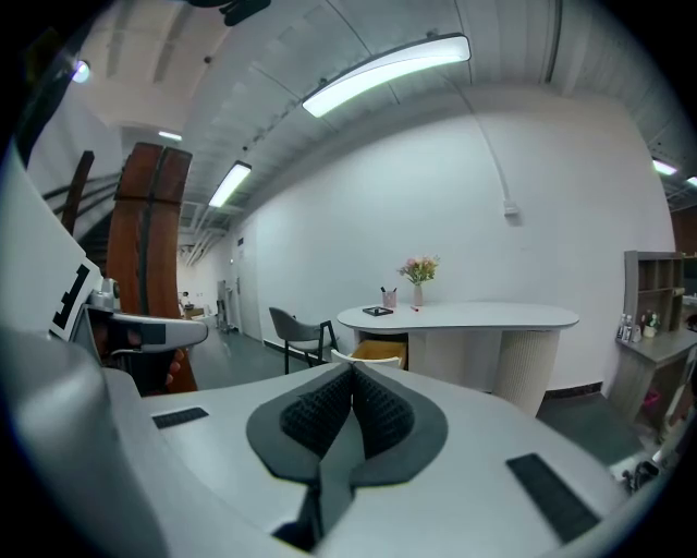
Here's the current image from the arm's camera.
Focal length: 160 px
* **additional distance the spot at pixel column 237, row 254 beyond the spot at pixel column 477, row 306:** 2.29 m.
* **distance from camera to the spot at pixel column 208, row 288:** 4.04 m.
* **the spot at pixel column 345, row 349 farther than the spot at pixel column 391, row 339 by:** 0.74 m.
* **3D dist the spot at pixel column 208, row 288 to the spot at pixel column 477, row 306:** 5.95 m.
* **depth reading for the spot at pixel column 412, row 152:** 1.16 m.
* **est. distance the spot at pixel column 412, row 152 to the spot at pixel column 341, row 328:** 1.76 m.
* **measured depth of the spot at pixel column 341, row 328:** 1.60 m.
